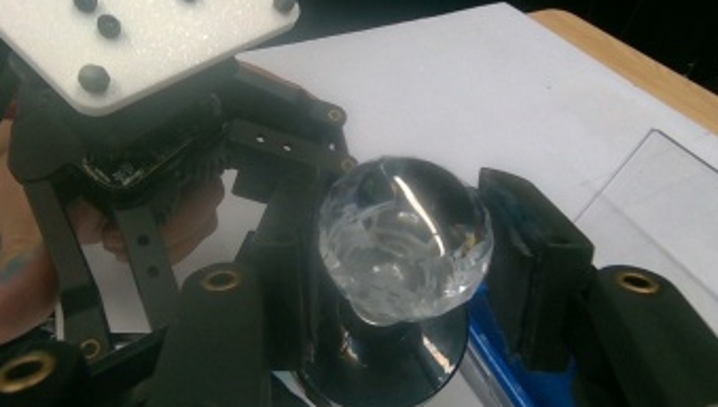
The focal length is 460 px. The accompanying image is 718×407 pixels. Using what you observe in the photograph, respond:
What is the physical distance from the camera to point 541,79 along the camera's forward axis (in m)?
0.432

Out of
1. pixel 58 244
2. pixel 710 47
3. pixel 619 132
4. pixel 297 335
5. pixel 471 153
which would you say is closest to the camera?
pixel 297 335

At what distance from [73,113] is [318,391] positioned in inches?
4.34

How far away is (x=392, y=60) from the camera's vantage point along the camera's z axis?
44.4 cm

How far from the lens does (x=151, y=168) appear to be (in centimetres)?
14.2

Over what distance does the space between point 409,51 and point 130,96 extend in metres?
0.392

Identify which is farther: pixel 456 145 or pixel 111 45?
pixel 456 145

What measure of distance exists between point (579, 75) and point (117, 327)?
0.435 m

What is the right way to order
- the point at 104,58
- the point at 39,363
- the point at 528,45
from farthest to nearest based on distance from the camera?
the point at 528,45, the point at 104,58, the point at 39,363

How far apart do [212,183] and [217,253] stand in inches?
4.24

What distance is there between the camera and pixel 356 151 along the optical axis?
0.349 meters

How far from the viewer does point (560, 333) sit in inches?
3.12

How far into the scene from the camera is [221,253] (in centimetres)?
28.1

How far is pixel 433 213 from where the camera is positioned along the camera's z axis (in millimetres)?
87

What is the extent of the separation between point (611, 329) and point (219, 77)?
137 millimetres

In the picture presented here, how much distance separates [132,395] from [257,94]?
0.396ft

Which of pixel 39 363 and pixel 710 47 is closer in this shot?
pixel 39 363

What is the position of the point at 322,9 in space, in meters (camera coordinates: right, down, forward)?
(-0.073, -0.397, 0.932)

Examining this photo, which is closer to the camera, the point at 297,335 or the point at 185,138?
the point at 297,335

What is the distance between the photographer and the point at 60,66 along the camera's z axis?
0.097 meters

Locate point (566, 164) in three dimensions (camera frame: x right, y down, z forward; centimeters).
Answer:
(15.9, -3.0, 34.9)

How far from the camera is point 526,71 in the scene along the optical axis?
44.1cm

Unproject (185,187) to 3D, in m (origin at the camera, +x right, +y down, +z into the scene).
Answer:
(-0.064, -0.006, 0.171)
